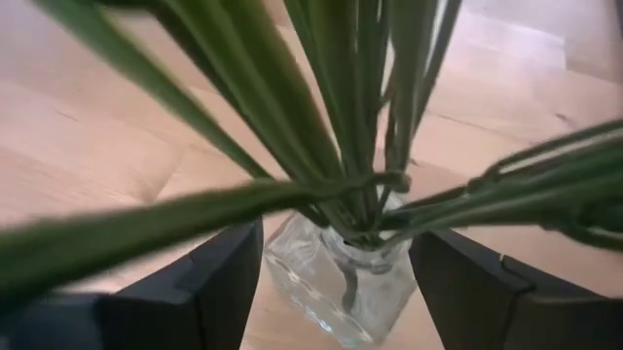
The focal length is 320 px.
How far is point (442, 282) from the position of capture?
9.2 cm

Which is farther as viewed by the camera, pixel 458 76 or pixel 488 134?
pixel 458 76

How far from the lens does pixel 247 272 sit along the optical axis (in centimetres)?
8.8

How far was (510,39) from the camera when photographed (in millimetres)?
271

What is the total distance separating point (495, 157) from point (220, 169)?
7.19 inches

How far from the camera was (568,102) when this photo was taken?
23.7 centimetres

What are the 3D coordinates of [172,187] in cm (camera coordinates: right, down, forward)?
(-8.6, 0.8, 19.7)

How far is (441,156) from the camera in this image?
8.26 inches

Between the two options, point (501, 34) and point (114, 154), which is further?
point (501, 34)

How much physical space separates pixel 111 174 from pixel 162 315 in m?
0.182

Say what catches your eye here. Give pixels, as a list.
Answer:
- clear glass vase (335, 277)

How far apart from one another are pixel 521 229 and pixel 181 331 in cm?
19.8

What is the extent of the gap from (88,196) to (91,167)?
21 mm

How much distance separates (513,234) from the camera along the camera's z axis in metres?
0.185

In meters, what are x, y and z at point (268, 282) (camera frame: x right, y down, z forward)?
(-0.023, 0.057, 0.168)

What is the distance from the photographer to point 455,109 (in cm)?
23.0

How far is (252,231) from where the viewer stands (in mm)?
91

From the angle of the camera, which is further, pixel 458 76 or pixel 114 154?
pixel 458 76
